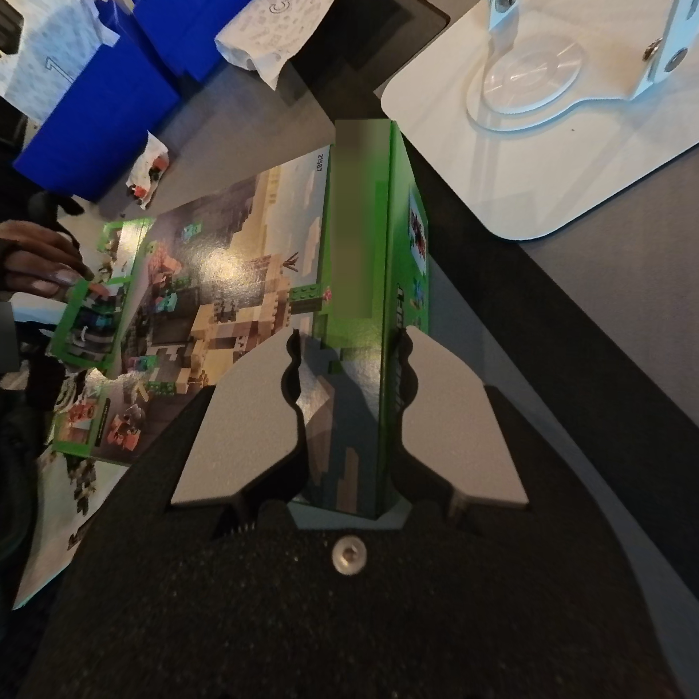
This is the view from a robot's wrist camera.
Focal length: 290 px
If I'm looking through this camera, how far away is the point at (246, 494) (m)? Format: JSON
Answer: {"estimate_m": 0.063}
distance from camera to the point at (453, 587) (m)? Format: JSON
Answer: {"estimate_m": 0.046}
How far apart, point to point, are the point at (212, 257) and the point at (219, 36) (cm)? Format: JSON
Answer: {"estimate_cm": 42.0}
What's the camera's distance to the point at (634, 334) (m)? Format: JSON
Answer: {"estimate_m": 0.160}
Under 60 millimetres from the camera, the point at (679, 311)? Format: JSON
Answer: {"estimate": false}
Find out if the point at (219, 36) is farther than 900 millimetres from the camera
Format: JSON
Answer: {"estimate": false}
